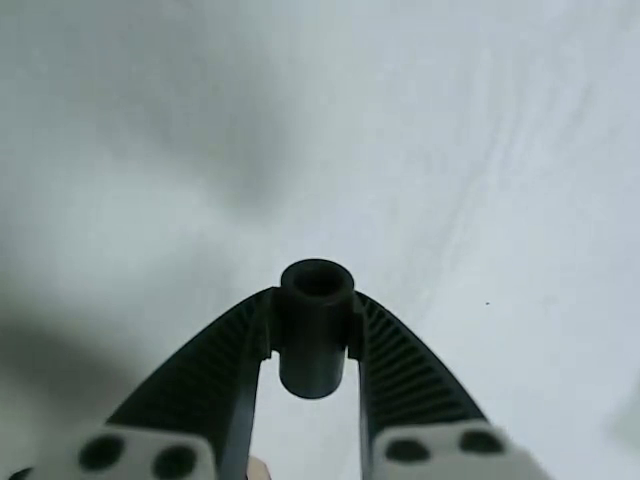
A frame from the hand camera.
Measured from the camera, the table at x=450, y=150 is 6.4 inches away.
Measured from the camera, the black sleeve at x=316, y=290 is 5.3 inches away.
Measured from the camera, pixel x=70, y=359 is 7.4 inches away.
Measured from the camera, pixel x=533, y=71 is 6.1 inches away.
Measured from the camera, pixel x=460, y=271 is 7.0 inches away.
